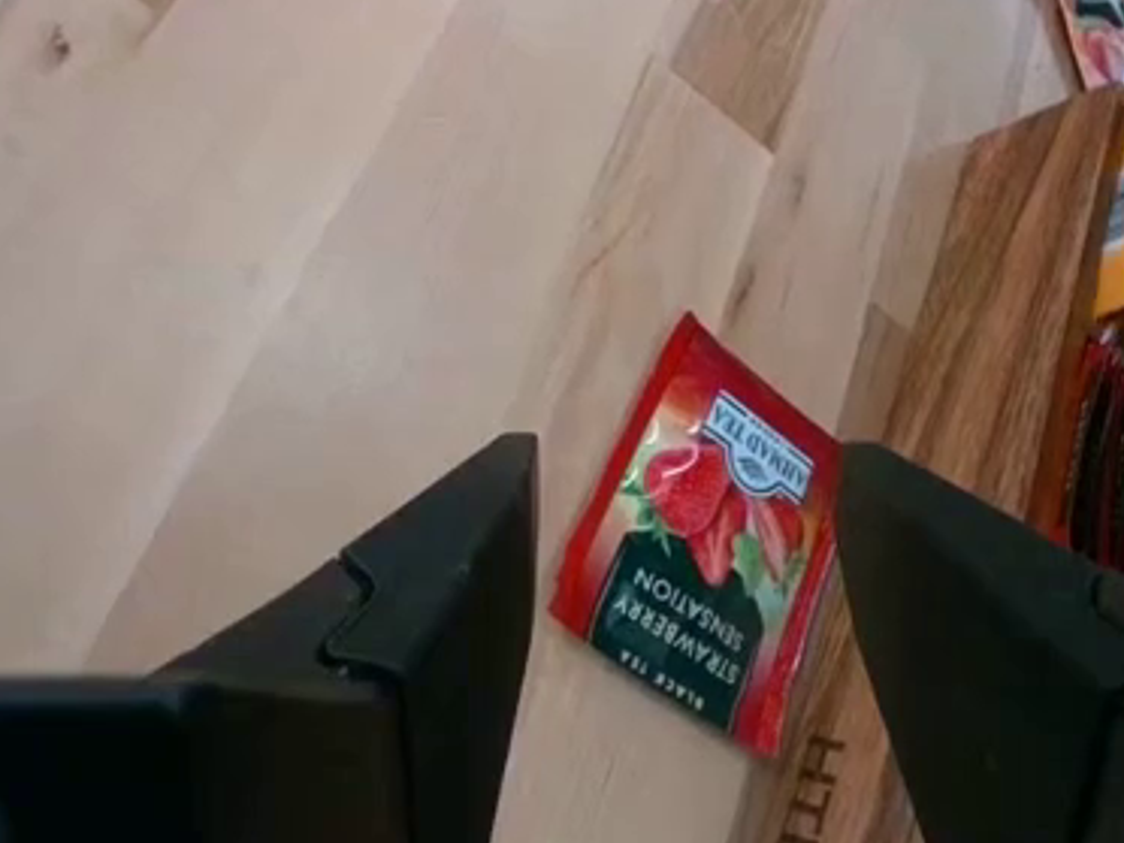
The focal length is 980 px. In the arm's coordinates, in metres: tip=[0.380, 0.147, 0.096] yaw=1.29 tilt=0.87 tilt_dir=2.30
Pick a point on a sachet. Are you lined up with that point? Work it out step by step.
Sachet: at (699, 521)
Spot straight below the gripper: (416, 568)
Error right in the picture ≈ 0.063 m
Error up in the picture ≈ 0.014 m
Picture right, in the arm's axes = (cos(yaw), sin(yaw)) = (cos(1.29), sin(1.29)) = (0.277, 0.961)
Picture up, in the arm's axes = (-sin(yaw), cos(yaw)) = (-0.961, 0.277)
Move = error right × picture right + error up × picture up = 0.063 × (0.277, 0.961) + 0.014 × (-0.961, 0.277) = (0.004, 0.064) m
Goal = tip + move = (0.380, 0.147) + (0.004, 0.064) = (0.384, 0.211) m
Length of the move = √(0.004² + 0.064²) = 0.064 m
Lined up (within 0.02 m)? 0.064 ≥ 0.02, so no
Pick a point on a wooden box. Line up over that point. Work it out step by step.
Wooden box: at (974, 373)
Spot straight below the gripper: (416, 568)
Error right in the picture ≈ 0.130 m
Error up in the picture ≈ 0.051 m
Picture right, in the arm's axes = (cos(yaw), sin(yaw)) = (cos(1.29), sin(1.29)) = (0.277, 0.961)
Picture up, in the arm's axes = (-sin(yaw), cos(yaw)) = (-0.961, 0.277)
Move = error right × picture right + error up × picture up = 0.130 × (0.277, 0.961) + 0.051 × (-0.961, 0.277) = (-0.013, 0.139) m
Goal = tip + move = (0.380, 0.147) + (-0.013, 0.139) = (0.367, 0.286) m
Length of the move = √((-0.013)² + 0.139²) = 0.140 m
Lined up to begin with (within 0.02 m)? 0.140 ≥ 0.02, so no
